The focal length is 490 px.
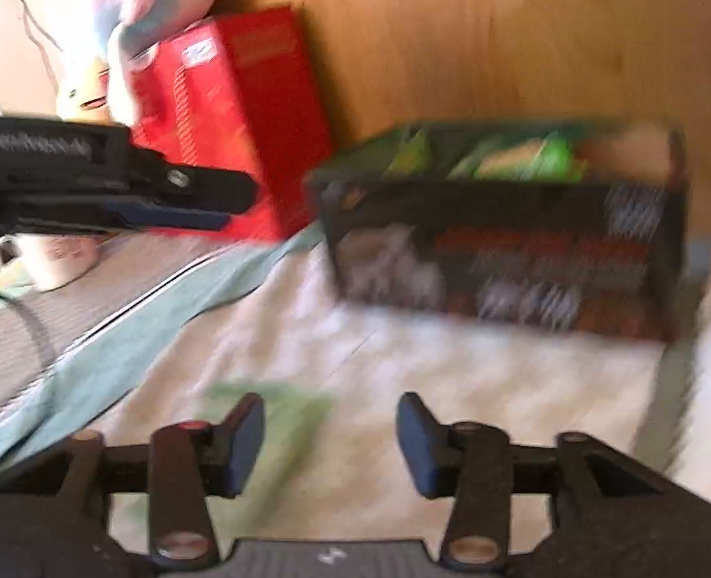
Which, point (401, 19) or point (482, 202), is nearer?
point (482, 202)

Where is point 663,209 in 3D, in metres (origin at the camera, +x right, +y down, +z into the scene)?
(0.135, -0.034, 0.181)

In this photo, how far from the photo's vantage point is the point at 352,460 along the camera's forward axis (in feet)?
0.639

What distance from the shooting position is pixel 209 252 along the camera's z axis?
429mm

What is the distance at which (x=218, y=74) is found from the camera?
1.179ft

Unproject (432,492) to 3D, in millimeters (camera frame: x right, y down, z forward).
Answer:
(16, 40, 90)

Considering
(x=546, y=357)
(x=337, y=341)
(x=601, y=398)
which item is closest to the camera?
(x=601, y=398)

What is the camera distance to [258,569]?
0.167 feet

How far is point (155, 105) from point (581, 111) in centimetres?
37.3

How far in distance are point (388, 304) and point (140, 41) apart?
32.7cm

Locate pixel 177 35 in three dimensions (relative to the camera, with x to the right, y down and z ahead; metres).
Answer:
(-0.151, -0.220, 0.362)

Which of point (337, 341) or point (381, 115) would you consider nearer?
point (337, 341)

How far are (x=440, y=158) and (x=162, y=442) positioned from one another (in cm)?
30.8

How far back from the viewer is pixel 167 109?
409 mm

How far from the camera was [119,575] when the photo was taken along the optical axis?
0.147 ft

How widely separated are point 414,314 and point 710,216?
8.81 inches

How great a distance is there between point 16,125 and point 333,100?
1.194 ft

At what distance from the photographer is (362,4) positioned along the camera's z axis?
0.365 metres

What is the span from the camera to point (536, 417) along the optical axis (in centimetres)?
18.8

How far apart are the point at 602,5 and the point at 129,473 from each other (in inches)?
14.12

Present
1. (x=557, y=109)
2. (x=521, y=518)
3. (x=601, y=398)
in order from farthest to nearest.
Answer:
(x=557, y=109)
(x=601, y=398)
(x=521, y=518)

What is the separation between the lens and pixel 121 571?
0.046m

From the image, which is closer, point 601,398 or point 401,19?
point 601,398
